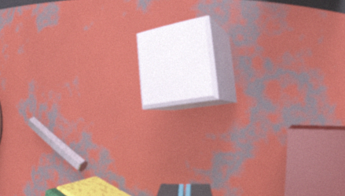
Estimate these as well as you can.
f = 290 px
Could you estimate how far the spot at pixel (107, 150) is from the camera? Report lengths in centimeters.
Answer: Roughly 14 cm.
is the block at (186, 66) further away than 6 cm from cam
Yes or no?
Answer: Yes.
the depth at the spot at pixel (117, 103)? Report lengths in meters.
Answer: 0.14 m from the camera.
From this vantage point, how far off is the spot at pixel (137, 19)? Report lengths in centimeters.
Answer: 14 cm, roughly.
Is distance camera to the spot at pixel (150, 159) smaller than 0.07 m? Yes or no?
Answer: No.
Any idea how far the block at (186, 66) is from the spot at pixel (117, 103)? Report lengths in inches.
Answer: Looks like 2 in.
